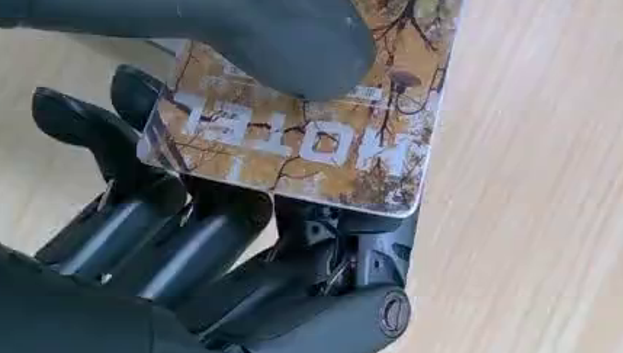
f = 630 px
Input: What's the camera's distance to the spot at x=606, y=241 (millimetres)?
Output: 272 mm.
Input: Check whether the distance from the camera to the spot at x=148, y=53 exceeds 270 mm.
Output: No.
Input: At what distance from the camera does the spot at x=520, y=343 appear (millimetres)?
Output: 265 mm.
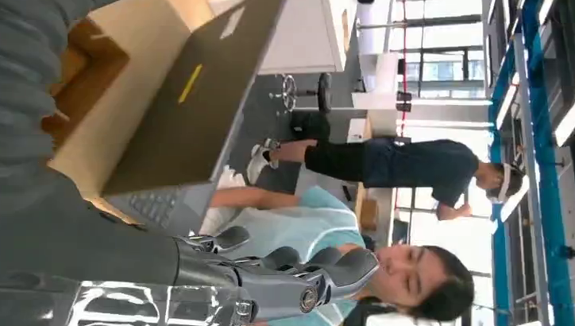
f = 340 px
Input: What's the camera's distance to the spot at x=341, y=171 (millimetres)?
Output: 2355 mm.
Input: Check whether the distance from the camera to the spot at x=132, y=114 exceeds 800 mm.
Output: No.
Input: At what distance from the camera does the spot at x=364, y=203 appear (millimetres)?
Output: 3014 mm.
